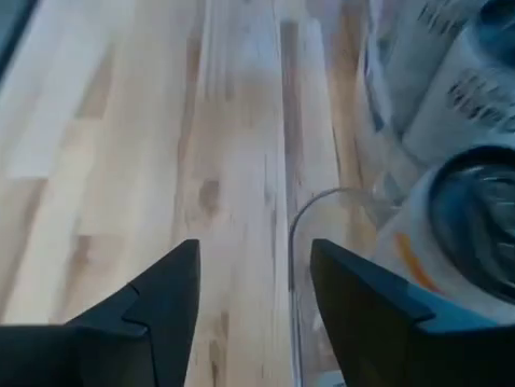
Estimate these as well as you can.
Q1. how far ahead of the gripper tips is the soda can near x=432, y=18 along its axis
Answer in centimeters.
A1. Something like 9.5 centimeters.

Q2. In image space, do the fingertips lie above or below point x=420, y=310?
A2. In the image, the fingertips are above point x=420, y=310.

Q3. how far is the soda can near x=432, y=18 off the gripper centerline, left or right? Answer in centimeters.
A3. Looks like 9.0 centimeters right.

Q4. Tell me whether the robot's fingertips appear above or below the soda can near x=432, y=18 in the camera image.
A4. The robot's fingertips appear below the soda can near x=432, y=18 in the camera image.

